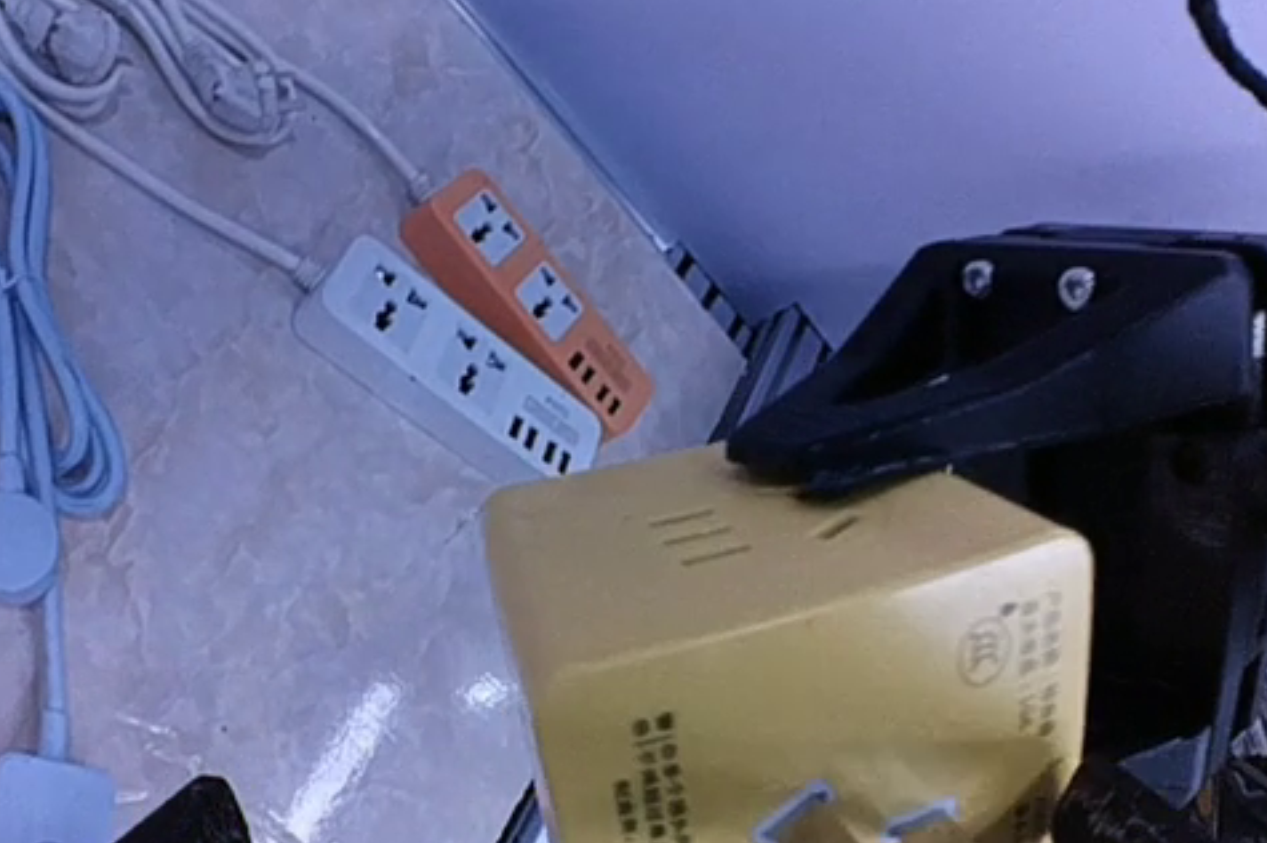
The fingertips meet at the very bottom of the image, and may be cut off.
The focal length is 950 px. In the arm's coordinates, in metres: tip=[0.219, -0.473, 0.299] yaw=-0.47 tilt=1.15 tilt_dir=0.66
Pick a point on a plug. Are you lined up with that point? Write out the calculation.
Plug: at (52, 804)
Going straight down, the gripper lands at: (649, 830)
Gap right in the picture ≈ -0.022 m
Gap up in the picture ≈ -0.003 m
Picture right, in the arm's axes = (cos(yaw), sin(yaw)) = (cos(-0.47), sin(-0.47)) = (0.892, -0.453)
Picture up, in the arm's axes = (-sin(yaw), cos(yaw)) = (0.453, 0.892)
Move = gap right × picture right + gap up × picture up = -0.022 × (0.892, -0.453) + (-0.003) × (0.453, 0.892) = (-0.021, 0.007) m
Goal = tip + move = (0.219, -0.473) + (-0.021, 0.007) = (0.198, -0.466) m
Length of the move = √((-0.021)² + 0.007²) = 0.022 m
Lined up (within 0.02 m)? 0.022 ≥ 0.02, so no
